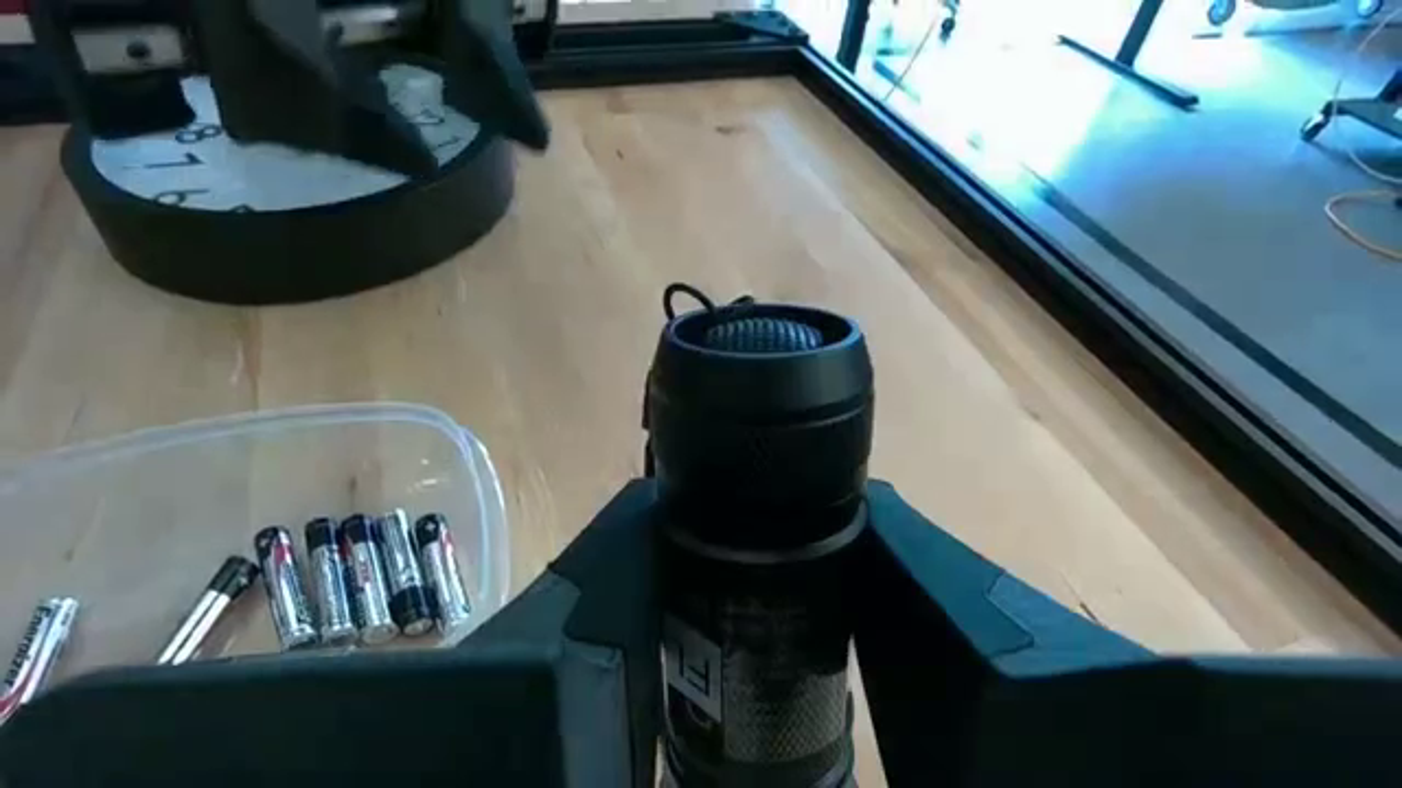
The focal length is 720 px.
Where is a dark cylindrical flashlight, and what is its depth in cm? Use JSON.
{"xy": [761, 401], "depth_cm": 8.0}
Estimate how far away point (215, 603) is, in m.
0.209
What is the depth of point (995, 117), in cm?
259.5
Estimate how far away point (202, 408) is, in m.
0.268
